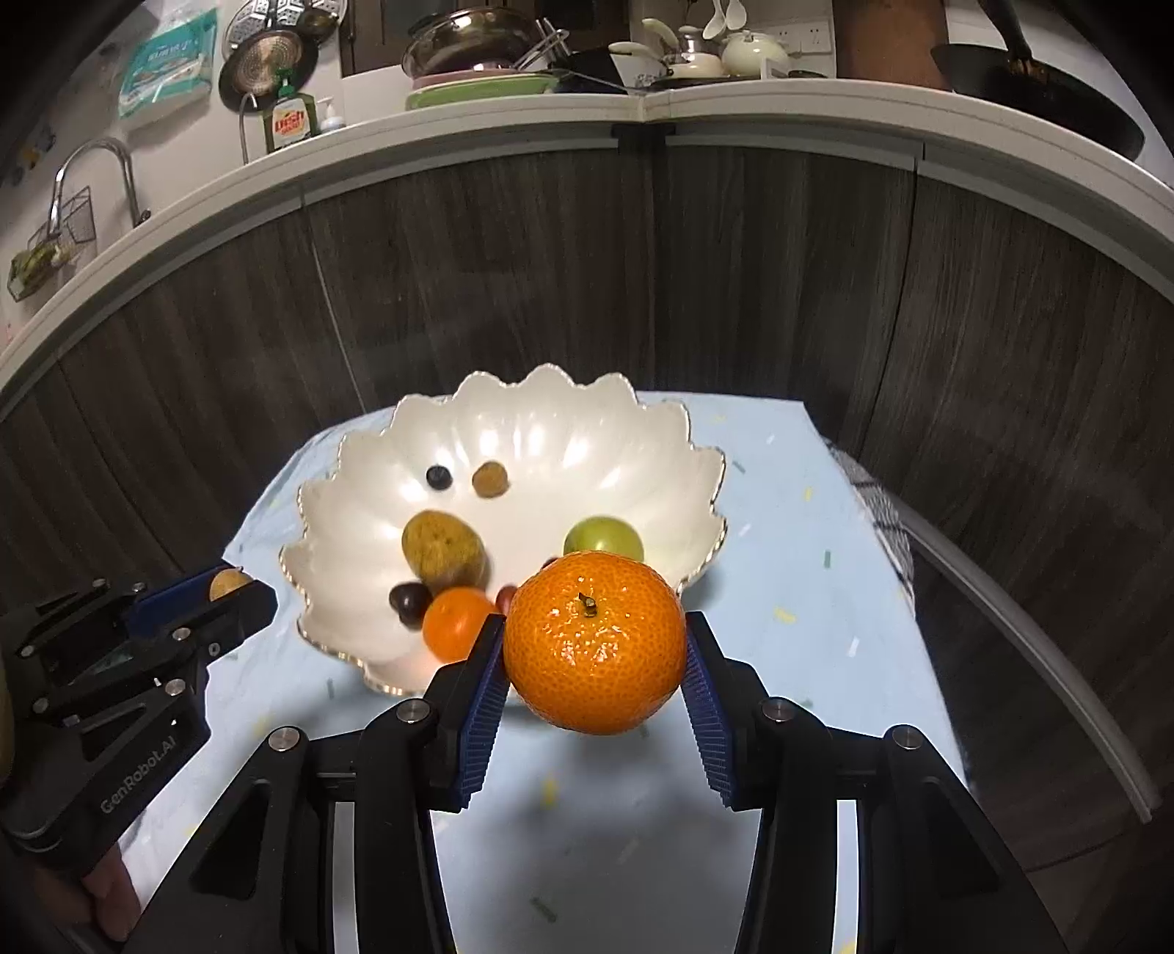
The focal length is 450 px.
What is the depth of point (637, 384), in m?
0.72
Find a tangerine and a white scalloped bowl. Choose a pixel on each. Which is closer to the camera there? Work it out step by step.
Tangerine: at (593, 650), depth ~ 9.0 cm
White scalloped bowl: at (580, 452), depth ~ 35.7 cm
Comparison: 9.0 < 35.7
Closer: tangerine
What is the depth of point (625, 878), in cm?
15.5
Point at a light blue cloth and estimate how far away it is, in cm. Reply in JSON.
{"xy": [613, 839], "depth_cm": 17.1}
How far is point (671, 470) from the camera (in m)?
0.30
